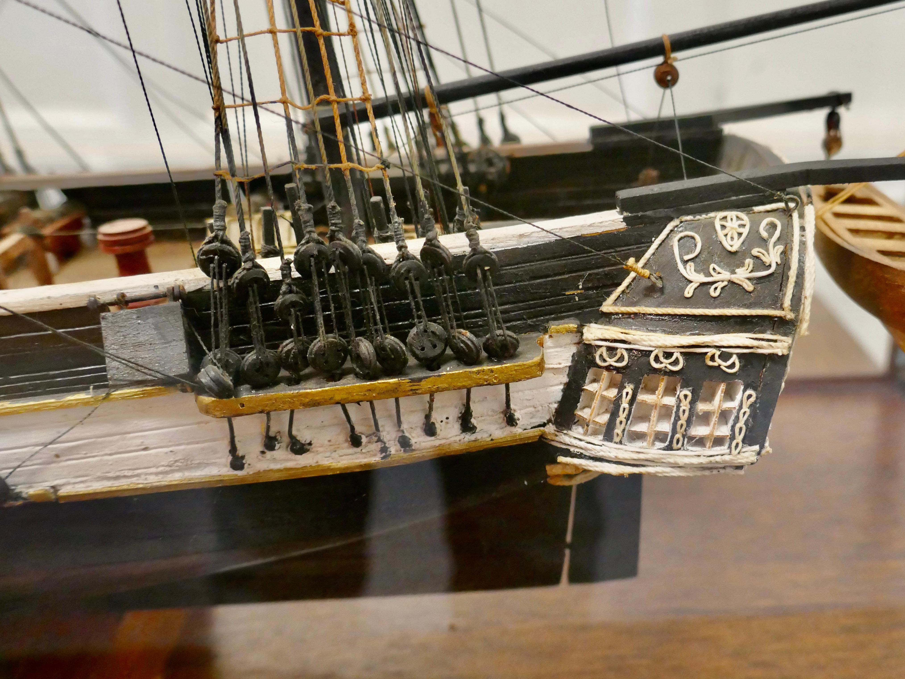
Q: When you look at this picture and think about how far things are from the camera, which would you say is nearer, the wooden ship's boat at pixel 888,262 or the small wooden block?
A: the small wooden block
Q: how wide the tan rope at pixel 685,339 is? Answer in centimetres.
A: 0.2 cm
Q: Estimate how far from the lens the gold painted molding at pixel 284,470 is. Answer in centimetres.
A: 19.7 cm
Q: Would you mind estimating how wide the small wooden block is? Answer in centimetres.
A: 1.5 cm
